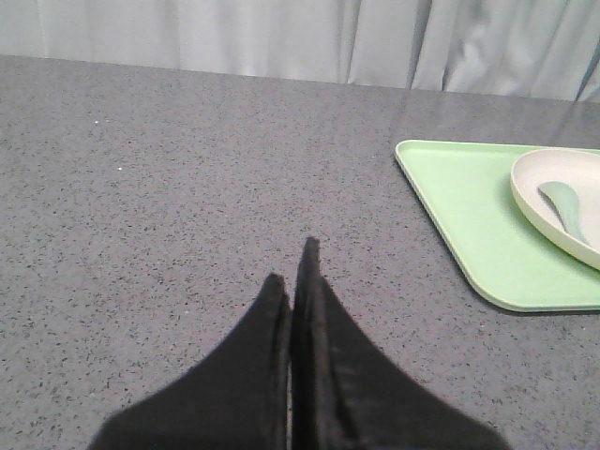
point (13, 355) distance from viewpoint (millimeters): 286
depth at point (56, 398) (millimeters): 269
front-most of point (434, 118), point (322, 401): point (322, 401)
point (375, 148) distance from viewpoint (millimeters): 573
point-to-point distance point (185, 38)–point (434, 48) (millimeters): 385
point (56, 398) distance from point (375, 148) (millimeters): 426
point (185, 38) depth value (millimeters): 676
